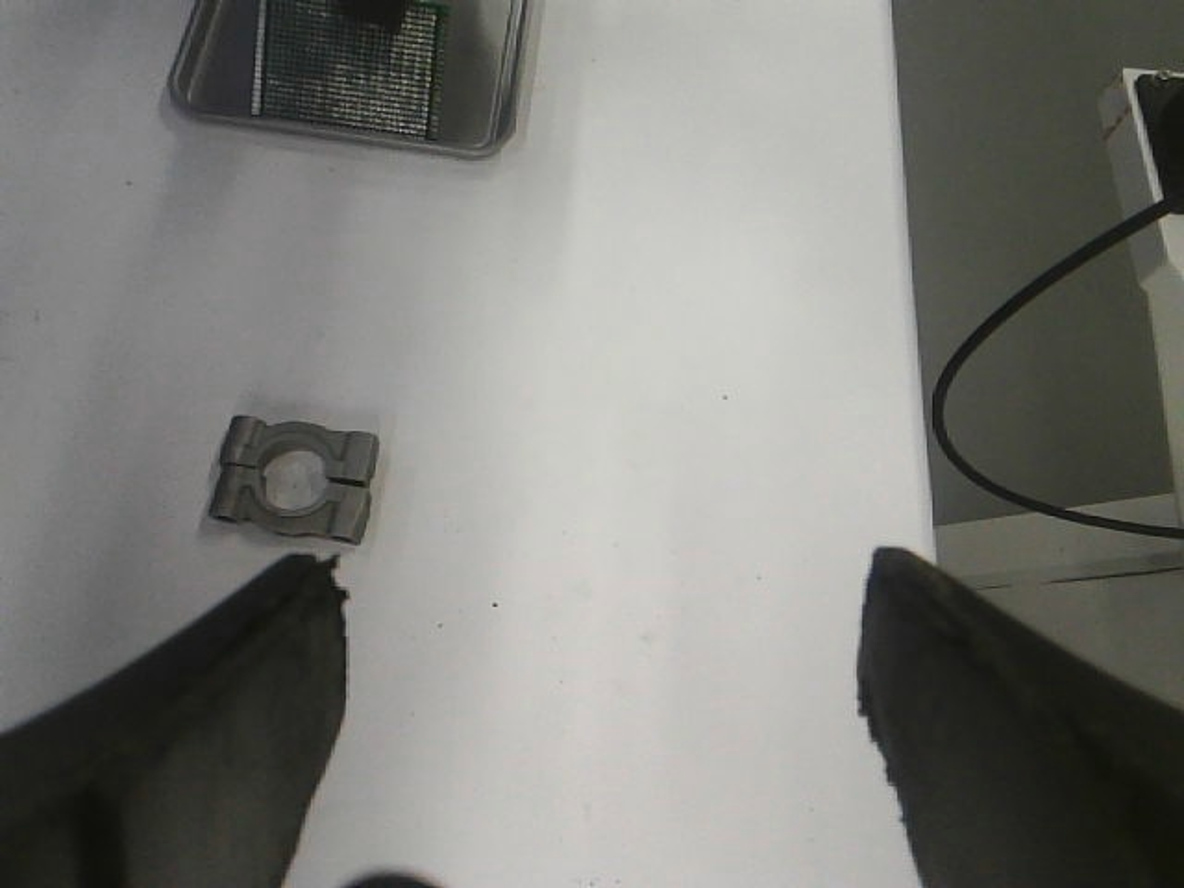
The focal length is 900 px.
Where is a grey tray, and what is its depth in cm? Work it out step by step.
Pixel: (289, 65)
Opposite edges: (171, 78), (518, 78)
Span in the image = 518 - 171 = 347 px
Real span ≈ 14.6 cm
Distance = focal length × real span / span in the image = 900 × 14.6 / 347 = 37.9 cm
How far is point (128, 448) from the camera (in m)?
0.329
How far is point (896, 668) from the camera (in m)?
0.105
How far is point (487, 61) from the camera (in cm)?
41.3
